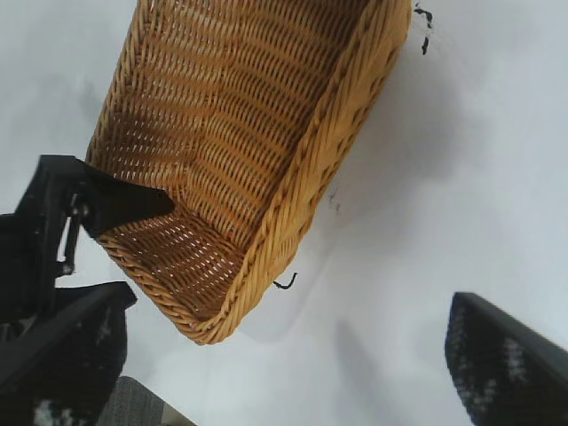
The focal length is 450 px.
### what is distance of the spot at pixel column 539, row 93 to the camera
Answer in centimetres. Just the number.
25.6

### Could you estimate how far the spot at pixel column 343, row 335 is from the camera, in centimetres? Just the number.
33.2

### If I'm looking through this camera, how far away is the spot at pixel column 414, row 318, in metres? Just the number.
0.301

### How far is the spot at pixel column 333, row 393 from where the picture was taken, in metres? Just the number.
0.342

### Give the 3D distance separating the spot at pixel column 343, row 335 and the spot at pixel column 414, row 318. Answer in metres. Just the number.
0.057

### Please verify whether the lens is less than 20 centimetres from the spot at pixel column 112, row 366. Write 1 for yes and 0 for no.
1

